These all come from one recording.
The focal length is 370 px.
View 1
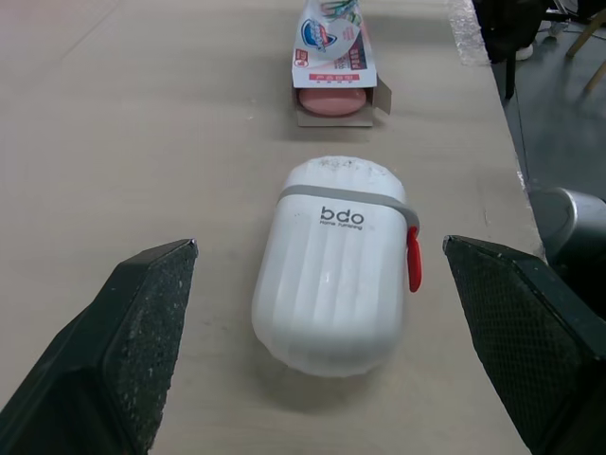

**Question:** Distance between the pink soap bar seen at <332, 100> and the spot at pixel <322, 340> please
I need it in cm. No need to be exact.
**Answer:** About 18 centimeters

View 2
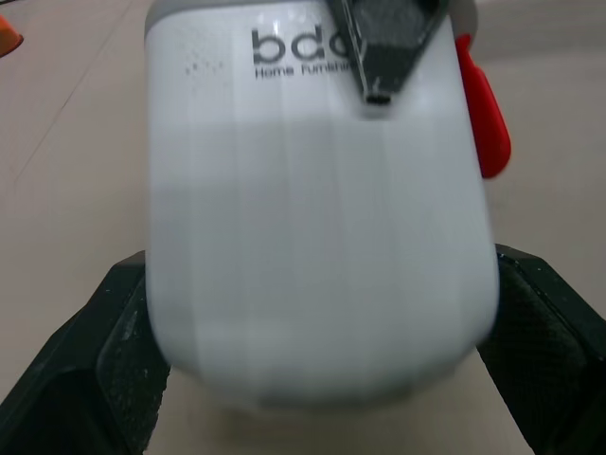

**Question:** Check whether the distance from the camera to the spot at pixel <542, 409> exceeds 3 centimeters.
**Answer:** Yes

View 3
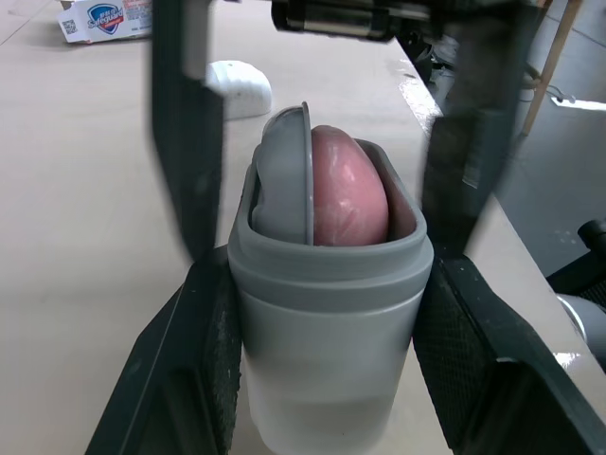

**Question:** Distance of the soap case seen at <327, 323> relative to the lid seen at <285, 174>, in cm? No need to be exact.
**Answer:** About 3 centimeters

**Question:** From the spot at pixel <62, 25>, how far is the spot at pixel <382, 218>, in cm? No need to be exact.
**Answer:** About 38 centimeters

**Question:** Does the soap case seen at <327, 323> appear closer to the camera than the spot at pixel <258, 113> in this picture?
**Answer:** Yes

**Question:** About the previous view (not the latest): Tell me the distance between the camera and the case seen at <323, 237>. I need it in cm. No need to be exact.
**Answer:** About 6 centimeters

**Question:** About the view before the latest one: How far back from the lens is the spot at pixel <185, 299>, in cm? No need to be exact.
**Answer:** About 6 centimeters

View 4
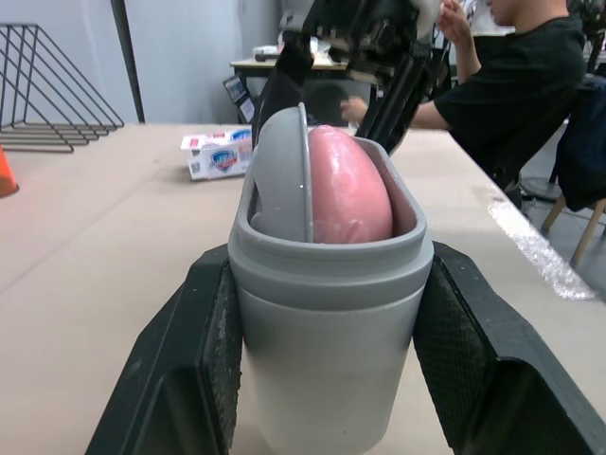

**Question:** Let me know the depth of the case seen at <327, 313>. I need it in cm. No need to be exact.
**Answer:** About 6 centimeters

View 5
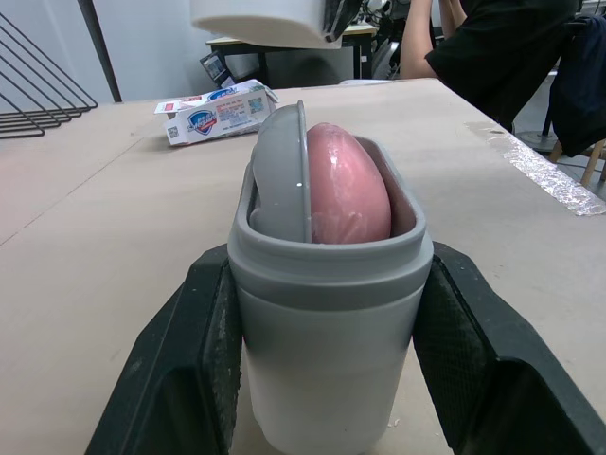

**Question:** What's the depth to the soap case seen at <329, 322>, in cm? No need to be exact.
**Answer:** About 7 centimeters

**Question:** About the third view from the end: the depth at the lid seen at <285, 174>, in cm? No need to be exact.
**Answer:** About 7 centimeters

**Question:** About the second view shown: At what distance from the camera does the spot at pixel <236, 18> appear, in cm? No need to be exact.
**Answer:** About 7 centimeters

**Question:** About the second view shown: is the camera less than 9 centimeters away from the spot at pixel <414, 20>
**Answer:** Yes

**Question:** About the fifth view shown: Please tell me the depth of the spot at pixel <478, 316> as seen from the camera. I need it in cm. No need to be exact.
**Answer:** About 6 centimeters

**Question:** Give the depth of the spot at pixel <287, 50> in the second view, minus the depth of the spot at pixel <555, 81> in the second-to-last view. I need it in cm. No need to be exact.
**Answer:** -78 centimeters

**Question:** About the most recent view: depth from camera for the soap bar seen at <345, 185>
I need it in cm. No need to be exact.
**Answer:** About 8 centimeters

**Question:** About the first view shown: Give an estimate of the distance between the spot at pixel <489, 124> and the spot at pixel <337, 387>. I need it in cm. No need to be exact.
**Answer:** About 22 centimeters

